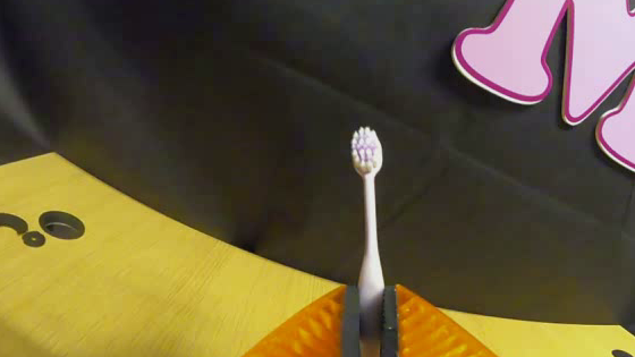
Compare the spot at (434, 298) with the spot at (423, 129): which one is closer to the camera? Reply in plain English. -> The spot at (423, 129) is closest.
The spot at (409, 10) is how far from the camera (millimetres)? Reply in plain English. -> Estimated at 277mm.
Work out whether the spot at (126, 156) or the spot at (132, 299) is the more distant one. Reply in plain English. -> That's the spot at (126, 156).
